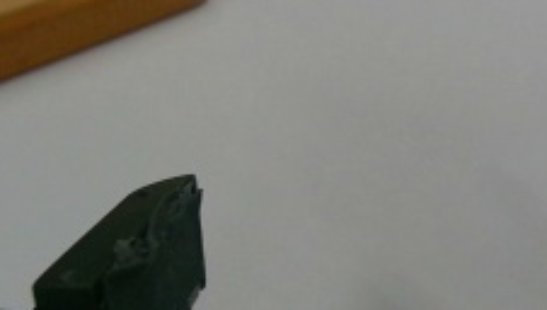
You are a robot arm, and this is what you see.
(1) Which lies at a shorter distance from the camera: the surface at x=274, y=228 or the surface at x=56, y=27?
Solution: surface at x=274, y=228
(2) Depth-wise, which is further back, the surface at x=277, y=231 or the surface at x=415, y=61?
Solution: surface at x=415, y=61
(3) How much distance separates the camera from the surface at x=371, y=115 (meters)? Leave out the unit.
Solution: 0.191
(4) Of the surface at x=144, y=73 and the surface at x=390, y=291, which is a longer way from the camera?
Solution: surface at x=144, y=73
